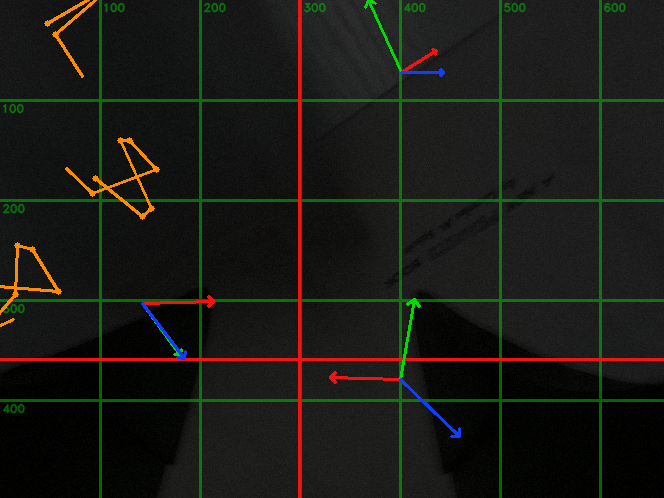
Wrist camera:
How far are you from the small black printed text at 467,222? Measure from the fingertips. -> Roughly 88 mm.
